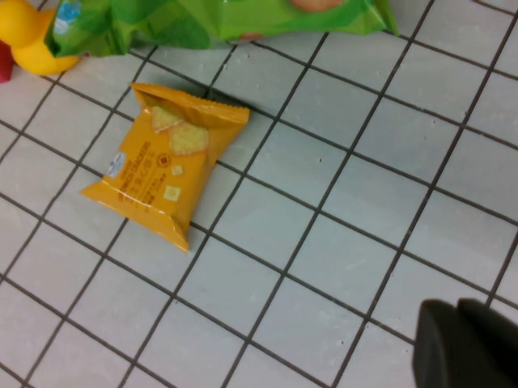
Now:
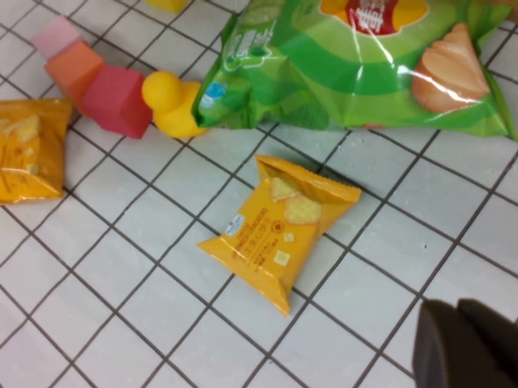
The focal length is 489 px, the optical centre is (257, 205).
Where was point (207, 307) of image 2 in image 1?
[103, 257]
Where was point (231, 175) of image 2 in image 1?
[111, 111]
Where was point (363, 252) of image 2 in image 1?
[259, 175]
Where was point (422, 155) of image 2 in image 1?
[311, 65]
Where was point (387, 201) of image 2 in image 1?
[279, 119]
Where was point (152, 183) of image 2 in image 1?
[24, 131]
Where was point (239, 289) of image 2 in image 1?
[135, 233]
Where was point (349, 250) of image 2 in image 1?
[245, 176]
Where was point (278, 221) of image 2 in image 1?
[163, 154]
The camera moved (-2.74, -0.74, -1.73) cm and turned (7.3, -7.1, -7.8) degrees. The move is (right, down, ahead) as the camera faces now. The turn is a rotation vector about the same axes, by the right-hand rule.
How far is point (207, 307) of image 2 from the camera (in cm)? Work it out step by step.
Same point in image 1: (103, 257)
Lens distortion: small
With the camera's turn undone = (103, 257) rotated by (-7.3, 7.1, 7.8) degrees = (155, 301)
Shift in x = 155 − 207 = -52 px
Pixels from centre = 155 − 257 = -102 px
Depth = (focal length × move right − pixels from centre × move ahead) / shift = (489 × (-2.74) − (-102) × (-1.73)) / (-52) = (-1339.86 − 176.46) / (-52) = -1516.32 / (-52) = 29.2 cm
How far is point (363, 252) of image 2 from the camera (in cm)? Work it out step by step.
Same point in image 1: (259, 175)
Lens distortion: small
With the camera's turn undone = (259, 175) rotated by (-7.3, 7.1, 7.8) degrees = (320, 242)
Shift in x = 320 − 363 = -43 px
Pixels from centre = 320 − 257 = 63 px
Depth = (focal length × move right − pixels from centre × move ahead) / shift = (489 × (-2.74) − 63 × (-1.73)) / (-43) = (-1339.86 − (-108.99)) / (-43) = -1230.87 / (-43) = 28.6 cm
